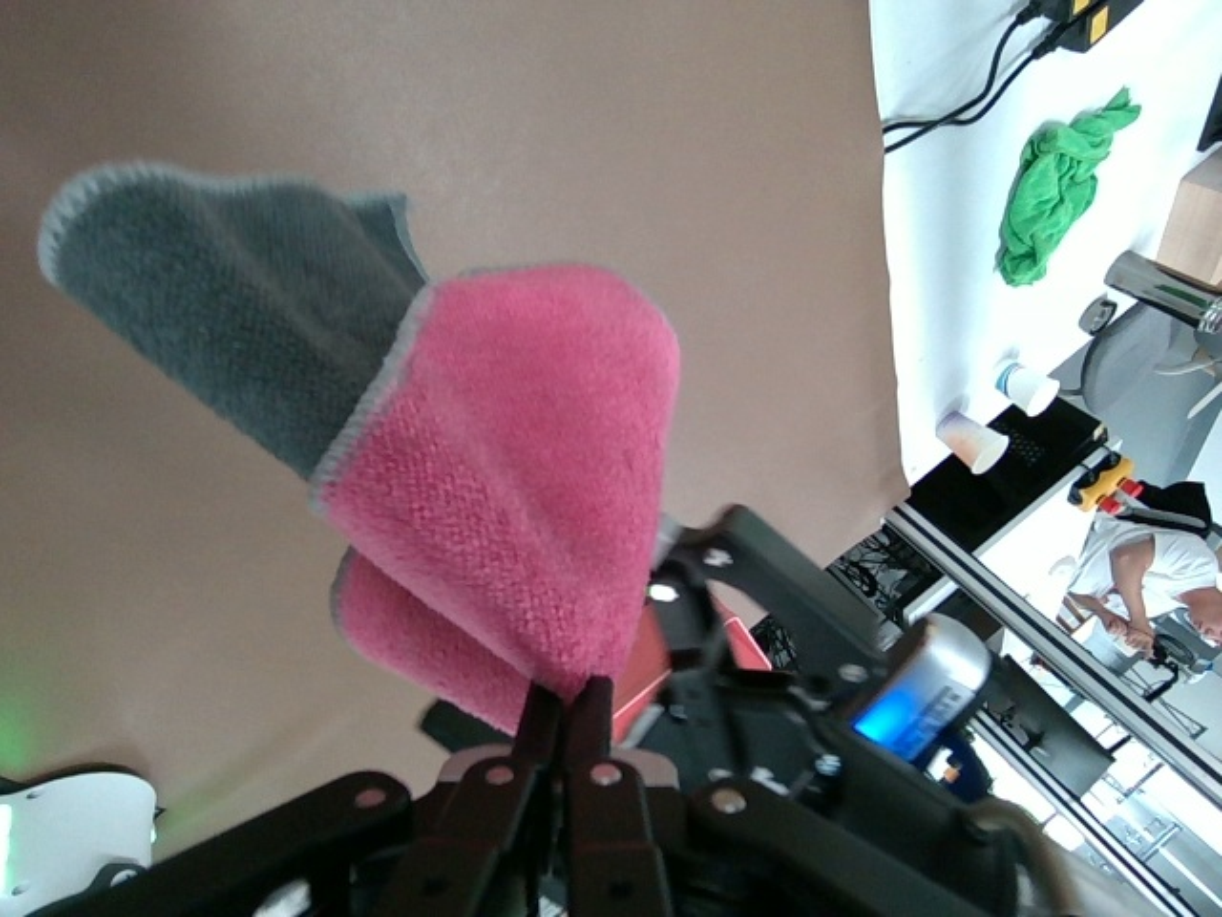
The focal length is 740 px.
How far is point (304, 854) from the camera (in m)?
0.10
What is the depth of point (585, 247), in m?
0.61
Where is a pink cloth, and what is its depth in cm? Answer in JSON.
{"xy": [489, 482], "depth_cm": 14.8}
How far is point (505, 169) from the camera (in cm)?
53.3
